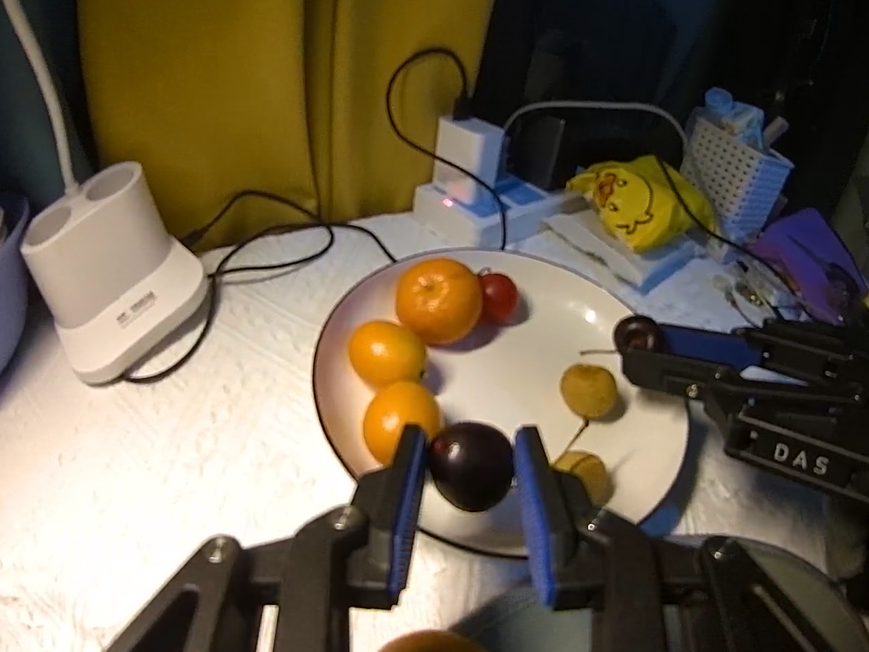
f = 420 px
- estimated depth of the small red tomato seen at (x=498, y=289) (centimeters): 23.0
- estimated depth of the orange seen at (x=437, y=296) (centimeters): 20.1
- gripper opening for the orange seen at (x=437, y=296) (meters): 0.043
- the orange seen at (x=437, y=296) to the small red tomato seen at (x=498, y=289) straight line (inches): 1.7
